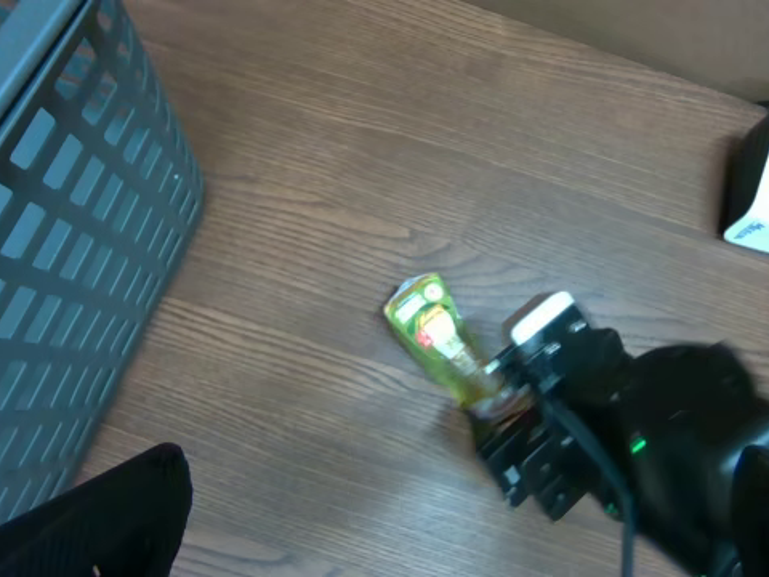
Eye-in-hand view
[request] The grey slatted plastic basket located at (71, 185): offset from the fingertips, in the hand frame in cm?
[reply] left by 18.7; up by 0.7; forward by 17.9
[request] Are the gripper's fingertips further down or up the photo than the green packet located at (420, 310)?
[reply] Down.
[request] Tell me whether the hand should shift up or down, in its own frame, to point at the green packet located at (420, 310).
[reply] down
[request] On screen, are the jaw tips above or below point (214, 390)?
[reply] Below.
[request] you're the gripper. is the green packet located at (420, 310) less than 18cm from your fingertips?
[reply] No.
